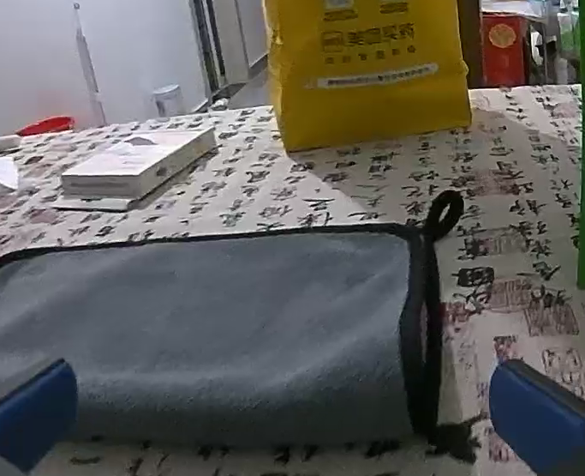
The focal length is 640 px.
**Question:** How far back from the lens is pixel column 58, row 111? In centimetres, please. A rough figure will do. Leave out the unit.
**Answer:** 298

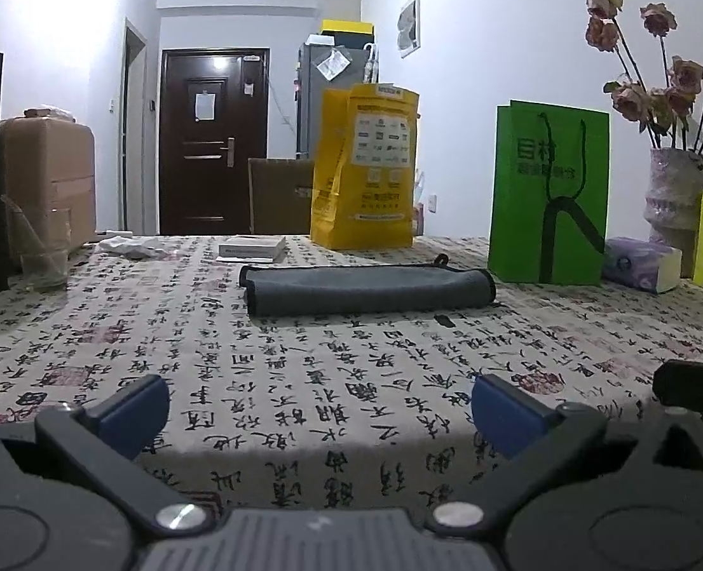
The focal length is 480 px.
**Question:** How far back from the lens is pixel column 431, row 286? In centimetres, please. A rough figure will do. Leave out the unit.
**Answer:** 53

